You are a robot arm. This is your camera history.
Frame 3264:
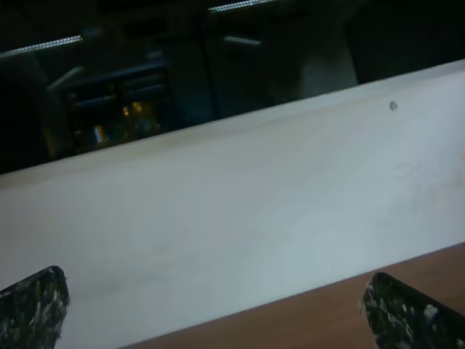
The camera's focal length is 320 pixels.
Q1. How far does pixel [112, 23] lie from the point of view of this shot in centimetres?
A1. The depth is 58.6 centimeters.

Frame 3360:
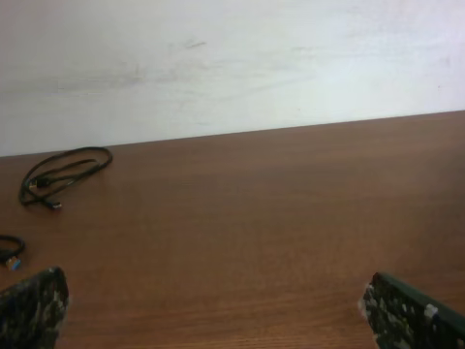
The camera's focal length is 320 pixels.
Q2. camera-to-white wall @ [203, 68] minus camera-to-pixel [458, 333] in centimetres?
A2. It's 50.5 centimeters farther away.

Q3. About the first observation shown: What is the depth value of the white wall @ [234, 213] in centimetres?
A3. I'd say 63.2 centimeters.

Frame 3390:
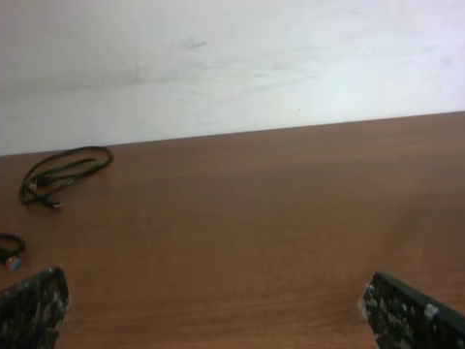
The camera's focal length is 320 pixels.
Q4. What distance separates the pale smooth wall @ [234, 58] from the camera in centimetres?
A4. Approximately 56.3 centimeters.

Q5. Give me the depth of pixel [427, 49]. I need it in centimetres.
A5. Estimated at 56.4 centimeters.

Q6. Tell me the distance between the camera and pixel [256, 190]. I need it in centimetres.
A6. It's roughly 44.7 centimeters from the lens.

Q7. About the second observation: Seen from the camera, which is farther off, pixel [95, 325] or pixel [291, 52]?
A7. Pixel [291, 52] is more distant.

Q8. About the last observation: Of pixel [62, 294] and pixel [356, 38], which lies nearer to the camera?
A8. Closer: pixel [62, 294]

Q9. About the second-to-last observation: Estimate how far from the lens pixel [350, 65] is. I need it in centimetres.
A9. Somewhere near 57.5 centimeters.

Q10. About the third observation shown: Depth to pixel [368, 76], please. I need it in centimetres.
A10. Looks like 58.5 centimeters.

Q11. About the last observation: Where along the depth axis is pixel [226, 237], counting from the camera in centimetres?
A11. 36.7 centimeters from the camera.

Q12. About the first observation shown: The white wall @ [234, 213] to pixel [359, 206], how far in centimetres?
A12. Straight line: 26.9 centimeters.

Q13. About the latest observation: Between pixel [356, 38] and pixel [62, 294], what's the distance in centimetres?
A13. Around 59.7 centimeters, point to point.

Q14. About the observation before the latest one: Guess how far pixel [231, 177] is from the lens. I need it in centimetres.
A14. Looks like 48.2 centimeters.

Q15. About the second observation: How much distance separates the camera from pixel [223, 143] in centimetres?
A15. 59.1 centimeters, roughly.

